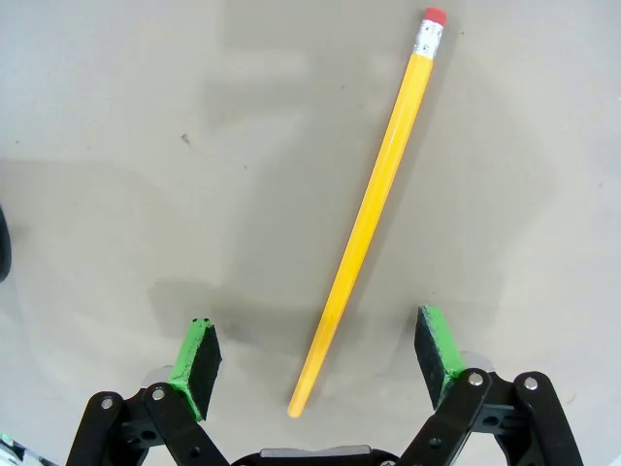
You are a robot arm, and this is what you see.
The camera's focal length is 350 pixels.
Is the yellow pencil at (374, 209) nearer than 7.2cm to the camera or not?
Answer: No
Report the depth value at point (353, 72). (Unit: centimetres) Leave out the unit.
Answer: 10.2
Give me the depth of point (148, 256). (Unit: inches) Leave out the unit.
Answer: 5.3
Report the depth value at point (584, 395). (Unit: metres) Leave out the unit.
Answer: 0.175
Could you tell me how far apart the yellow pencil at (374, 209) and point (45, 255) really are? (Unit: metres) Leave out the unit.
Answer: 0.154
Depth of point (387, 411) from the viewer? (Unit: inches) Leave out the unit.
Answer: 6.8
